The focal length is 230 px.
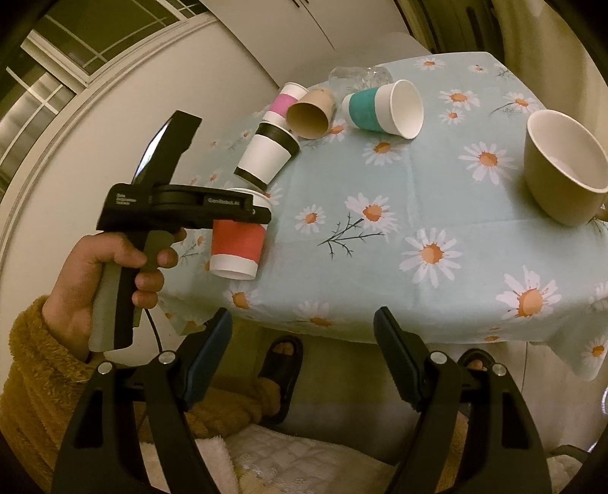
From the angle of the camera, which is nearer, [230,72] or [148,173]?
[148,173]

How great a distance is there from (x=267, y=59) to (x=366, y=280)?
5.565ft

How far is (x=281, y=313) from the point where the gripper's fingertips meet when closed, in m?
0.129

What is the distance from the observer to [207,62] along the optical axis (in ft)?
2.948

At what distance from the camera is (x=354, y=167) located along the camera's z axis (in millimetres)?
271

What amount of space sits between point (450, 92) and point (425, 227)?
249 millimetres

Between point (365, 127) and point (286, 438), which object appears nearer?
point (365, 127)

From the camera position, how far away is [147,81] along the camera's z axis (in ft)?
2.112

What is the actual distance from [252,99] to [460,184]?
1.444 meters

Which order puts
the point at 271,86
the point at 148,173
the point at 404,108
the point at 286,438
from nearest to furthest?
the point at 148,173
the point at 404,108
the point at 286,438
the point at 271,86

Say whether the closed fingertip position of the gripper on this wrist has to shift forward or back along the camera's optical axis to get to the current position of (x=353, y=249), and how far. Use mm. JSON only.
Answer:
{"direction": "forward", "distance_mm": 95}

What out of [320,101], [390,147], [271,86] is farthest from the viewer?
[271,86]

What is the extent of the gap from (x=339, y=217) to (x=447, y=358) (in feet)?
0.653

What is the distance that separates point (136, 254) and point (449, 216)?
0.267 metres

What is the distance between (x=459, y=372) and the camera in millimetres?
59

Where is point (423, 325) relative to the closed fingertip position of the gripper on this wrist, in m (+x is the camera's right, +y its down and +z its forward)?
(0.101, 0.024, 0.039)

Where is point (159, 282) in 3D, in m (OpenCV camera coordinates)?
(-0.123, 0.026, 0.174)

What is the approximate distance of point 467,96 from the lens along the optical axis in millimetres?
216

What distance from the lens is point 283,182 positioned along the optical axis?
1.091 ft

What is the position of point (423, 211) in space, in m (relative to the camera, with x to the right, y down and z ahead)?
(0.117, -0.039, 0.199)

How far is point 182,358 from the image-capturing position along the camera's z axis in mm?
72

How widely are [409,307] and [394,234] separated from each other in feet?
0.230

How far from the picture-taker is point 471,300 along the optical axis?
145 mm

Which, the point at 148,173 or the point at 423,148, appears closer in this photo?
the point at 148,173

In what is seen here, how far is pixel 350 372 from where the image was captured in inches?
21.78

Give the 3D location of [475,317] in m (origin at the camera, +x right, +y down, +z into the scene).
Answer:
(0.137, 0.051, 0.141)

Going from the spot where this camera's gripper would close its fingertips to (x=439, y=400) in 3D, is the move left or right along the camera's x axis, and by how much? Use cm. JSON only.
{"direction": "right", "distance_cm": 4.0}
